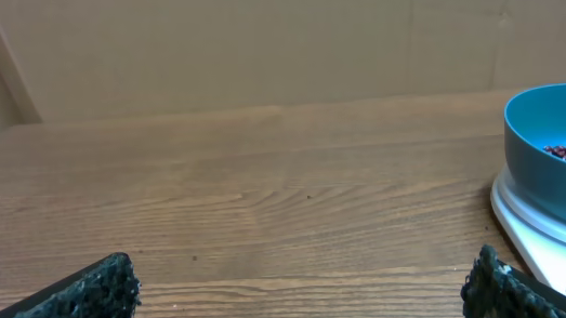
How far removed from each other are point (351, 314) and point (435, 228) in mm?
122

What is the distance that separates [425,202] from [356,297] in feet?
0.451

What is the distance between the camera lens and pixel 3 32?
591 millimetres

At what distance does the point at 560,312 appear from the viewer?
6.2 cm

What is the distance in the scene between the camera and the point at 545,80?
0.574 metres

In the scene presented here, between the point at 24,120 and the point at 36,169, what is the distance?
0.211 meters

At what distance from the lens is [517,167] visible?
10.53 inches

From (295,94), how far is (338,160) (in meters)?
0.212

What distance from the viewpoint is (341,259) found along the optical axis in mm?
310

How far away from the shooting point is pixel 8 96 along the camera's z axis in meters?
0.650

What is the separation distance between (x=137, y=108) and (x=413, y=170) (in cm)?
49.0

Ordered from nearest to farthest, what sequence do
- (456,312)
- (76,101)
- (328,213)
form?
(456,312) → (328,213) → (76,101)

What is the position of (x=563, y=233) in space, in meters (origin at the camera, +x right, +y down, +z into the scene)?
(0.213, 0.057, 0.251)

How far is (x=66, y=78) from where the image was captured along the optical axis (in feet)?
2.049

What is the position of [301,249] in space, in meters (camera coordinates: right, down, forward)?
(0.018, 0.083, 0.327)

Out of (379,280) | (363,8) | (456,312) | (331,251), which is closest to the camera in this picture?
(456,312)

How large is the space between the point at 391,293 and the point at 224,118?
0.409 m

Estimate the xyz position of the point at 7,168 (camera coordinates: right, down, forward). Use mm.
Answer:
(-400, 13, 538)

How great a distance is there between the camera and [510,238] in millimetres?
286

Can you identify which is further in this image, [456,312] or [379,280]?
[379,280]

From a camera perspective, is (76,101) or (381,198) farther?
(76,101)

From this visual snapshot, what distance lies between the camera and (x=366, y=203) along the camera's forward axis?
36.7cm

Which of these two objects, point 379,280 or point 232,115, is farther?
point 232,115
